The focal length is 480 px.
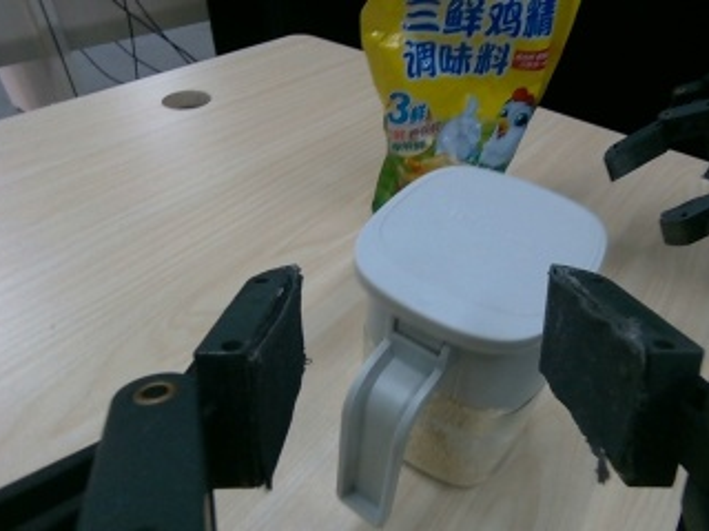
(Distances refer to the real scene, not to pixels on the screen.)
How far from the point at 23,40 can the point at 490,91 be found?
128.1 cm

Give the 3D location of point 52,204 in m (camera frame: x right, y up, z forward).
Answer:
(-0.221, 0.045, 0.366)

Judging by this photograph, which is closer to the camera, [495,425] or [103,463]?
[103,463]

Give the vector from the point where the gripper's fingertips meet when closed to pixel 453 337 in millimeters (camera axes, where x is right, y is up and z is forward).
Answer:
(12, -13, 25)

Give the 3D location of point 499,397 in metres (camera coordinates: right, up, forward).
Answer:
(0.050, -0.045, 0.161)

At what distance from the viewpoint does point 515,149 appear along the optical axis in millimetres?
321

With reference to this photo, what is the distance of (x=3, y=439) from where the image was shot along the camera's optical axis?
9.03 inches

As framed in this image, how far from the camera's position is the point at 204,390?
74 millimetres

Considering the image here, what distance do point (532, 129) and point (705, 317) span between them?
0.866ft

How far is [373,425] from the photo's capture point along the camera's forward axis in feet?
0.510

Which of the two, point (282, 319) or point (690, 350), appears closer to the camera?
point (690, 350)

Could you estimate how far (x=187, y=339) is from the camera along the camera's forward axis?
10.79 inches

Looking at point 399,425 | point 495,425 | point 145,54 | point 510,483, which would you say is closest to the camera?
point 399,425

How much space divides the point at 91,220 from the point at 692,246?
1.447ft

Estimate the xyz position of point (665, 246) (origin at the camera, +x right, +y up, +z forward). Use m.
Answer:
(0.233, 0.014, 0.343)

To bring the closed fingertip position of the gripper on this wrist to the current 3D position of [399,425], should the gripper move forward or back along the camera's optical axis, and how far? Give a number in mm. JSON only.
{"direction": "forward", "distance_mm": 35}

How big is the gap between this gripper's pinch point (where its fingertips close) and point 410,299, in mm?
30

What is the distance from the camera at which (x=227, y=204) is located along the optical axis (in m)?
0.371

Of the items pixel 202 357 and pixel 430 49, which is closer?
pixel 202 357

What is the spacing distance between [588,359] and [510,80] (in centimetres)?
26.3

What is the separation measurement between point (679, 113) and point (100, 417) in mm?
378

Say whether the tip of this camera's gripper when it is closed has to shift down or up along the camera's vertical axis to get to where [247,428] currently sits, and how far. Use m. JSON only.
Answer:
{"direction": "down", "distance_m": 0.017}

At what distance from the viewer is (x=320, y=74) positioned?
1.903ft

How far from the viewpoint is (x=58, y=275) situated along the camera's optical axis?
1.019 ft

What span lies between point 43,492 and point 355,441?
0.365 feet

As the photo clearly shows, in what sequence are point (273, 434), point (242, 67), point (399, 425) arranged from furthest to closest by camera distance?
point (242, 67)
point (399, 425)
point (273, 434)

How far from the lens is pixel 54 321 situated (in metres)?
0.282
